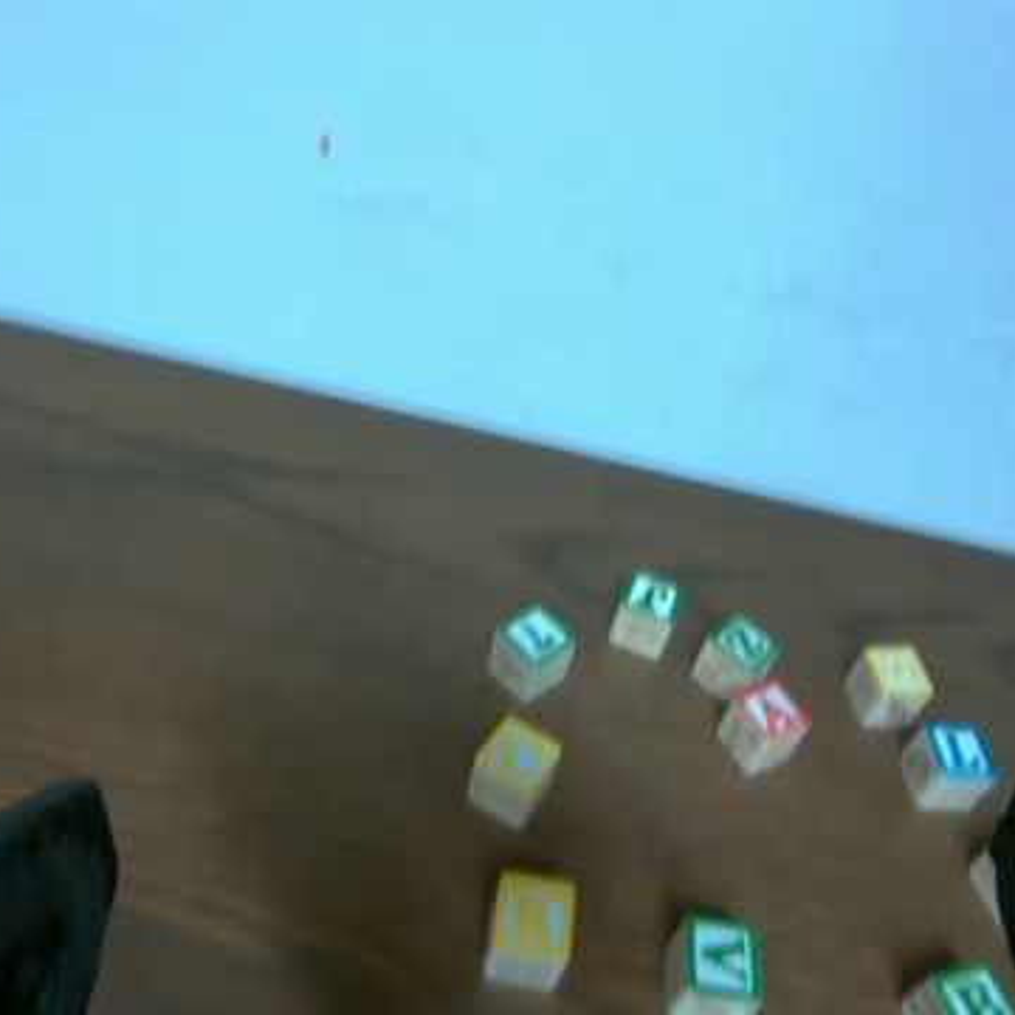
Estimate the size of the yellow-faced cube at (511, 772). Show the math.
Physical size ≈ 4.3 cm
Endpoints: (490, 815), (533, 729)
Size in pixels = sqrt((533 - 490)^2 + (815 - 729)^2) = 96 px
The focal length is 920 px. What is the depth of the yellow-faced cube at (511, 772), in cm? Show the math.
Depth = focal length * physical size / size in pixels = 920 * 4.3 / 96 = 41.2 cm
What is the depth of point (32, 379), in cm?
57.3
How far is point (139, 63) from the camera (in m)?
0.50
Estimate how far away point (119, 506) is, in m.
0.51
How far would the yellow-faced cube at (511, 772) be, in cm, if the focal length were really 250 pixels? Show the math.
Depth = focal length * physical size / size in pixels = 250 * 4.3 / 96 = 11.2 cm
